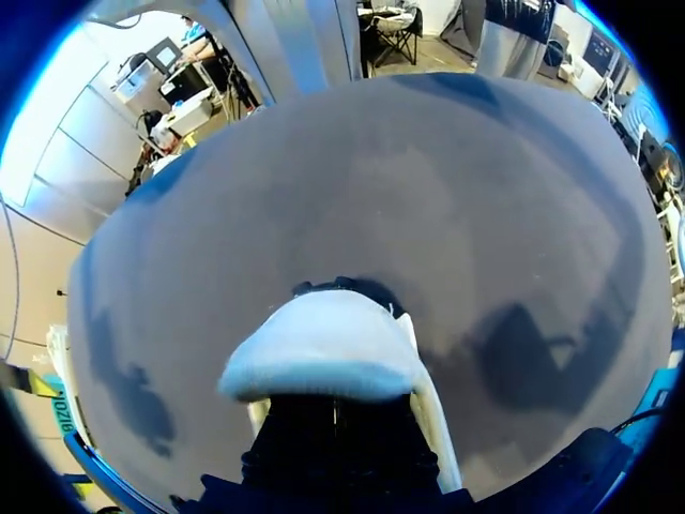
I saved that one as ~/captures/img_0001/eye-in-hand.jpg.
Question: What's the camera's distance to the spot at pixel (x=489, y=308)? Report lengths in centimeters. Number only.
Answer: 14.2

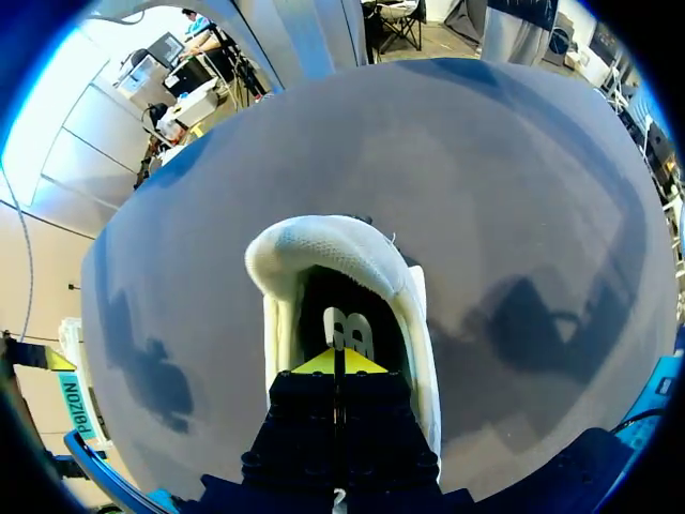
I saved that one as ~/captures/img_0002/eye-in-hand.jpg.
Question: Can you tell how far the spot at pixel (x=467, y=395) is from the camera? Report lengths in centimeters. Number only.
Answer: 13.9

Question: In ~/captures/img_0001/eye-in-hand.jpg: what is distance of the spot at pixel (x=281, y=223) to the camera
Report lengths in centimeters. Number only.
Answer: 18.7

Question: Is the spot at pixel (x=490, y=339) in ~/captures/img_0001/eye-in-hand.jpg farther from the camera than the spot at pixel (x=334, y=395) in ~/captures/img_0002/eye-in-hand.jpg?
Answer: Yes

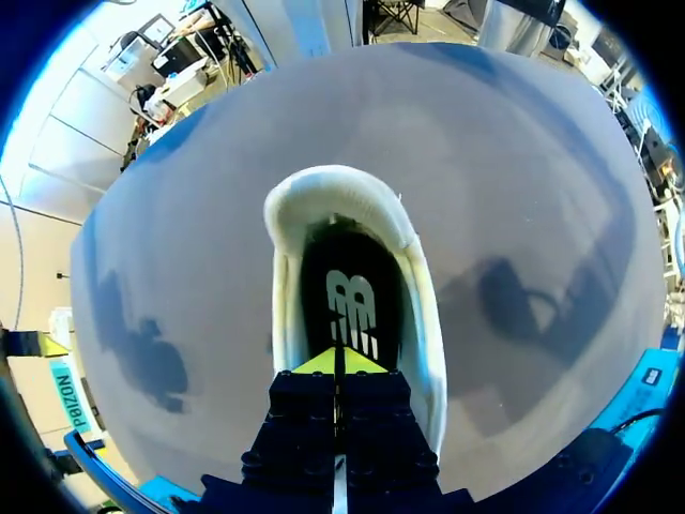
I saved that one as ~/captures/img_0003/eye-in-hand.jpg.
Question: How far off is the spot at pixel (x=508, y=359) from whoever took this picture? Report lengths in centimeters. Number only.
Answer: 15.1

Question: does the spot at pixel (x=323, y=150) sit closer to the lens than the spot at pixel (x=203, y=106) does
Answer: Yes

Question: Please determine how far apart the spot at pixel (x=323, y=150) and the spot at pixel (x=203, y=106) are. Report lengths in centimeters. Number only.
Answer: 23.6

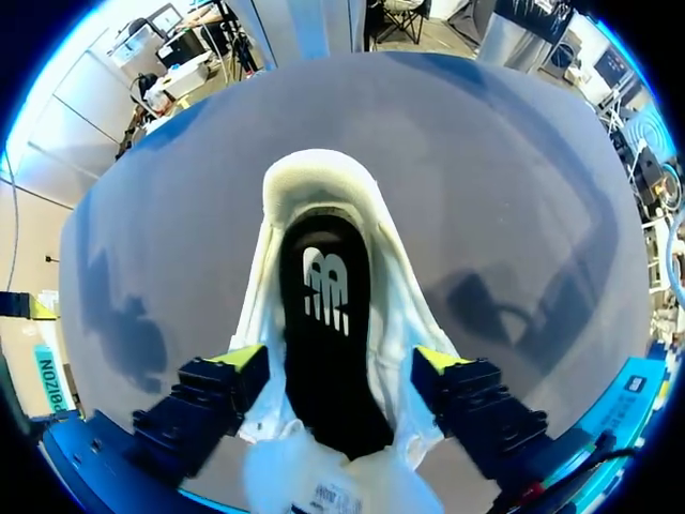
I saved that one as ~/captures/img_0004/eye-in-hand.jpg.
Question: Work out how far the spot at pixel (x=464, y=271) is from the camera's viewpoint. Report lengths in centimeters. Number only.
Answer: 18.2

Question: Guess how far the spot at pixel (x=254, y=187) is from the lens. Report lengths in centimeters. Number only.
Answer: 20.7

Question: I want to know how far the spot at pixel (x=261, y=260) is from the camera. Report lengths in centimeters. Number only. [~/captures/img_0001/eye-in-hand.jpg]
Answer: 18.1

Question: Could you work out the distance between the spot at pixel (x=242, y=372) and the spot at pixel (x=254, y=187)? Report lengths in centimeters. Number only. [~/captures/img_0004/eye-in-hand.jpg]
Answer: 18.6

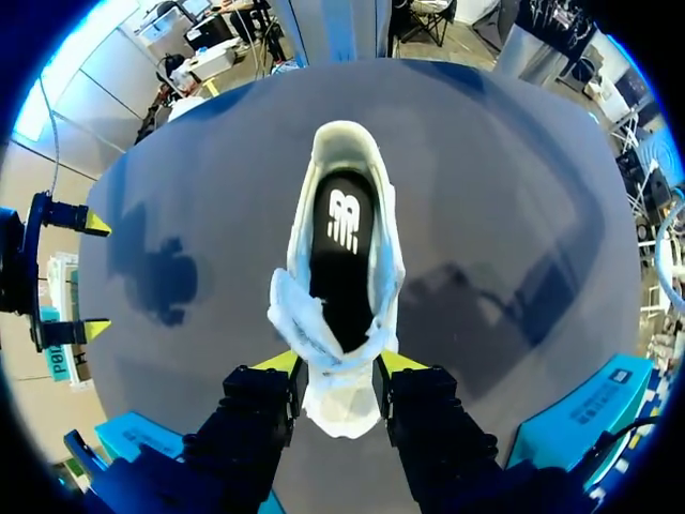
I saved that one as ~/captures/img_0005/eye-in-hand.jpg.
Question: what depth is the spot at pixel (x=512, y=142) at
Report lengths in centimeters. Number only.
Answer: 24.3

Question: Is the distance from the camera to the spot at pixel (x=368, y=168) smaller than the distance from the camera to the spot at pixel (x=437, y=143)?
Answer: Yes

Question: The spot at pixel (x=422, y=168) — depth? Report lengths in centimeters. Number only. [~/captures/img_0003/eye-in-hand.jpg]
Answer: 17.9

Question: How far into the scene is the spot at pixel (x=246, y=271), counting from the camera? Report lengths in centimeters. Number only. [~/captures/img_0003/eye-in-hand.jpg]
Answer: 19.3

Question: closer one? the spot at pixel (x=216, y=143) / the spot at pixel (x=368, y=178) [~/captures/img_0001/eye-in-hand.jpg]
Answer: spot at pixel (x=368, y=178)

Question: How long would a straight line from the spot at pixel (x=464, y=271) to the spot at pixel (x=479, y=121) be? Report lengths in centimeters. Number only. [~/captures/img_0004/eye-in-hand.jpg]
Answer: 19.4

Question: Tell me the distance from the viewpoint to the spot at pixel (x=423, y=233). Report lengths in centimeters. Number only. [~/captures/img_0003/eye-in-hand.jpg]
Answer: 17.4

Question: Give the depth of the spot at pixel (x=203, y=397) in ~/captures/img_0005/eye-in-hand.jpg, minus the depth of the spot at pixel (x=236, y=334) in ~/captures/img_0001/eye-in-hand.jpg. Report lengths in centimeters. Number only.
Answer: 8.1

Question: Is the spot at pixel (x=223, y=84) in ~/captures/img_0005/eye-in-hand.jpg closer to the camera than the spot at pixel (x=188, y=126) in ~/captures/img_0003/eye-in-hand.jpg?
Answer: No

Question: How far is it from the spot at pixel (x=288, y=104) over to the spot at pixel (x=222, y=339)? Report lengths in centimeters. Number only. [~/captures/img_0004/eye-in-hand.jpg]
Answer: 27.2

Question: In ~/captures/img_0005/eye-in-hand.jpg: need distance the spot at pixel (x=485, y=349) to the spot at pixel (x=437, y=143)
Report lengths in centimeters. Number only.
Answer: 27.1

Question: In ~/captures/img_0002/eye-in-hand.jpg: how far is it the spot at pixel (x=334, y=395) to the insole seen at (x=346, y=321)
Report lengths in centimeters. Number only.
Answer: 4.4

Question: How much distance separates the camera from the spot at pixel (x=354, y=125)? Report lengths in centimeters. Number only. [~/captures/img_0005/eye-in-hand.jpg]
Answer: 13.5

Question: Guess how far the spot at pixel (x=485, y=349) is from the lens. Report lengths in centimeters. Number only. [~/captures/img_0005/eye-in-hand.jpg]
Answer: 22.1

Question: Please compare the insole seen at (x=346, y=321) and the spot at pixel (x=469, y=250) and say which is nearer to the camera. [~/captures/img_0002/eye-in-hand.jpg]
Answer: insole seen at (x=346, y=321)

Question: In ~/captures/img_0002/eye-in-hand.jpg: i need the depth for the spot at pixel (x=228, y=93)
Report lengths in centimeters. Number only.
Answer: 154.2

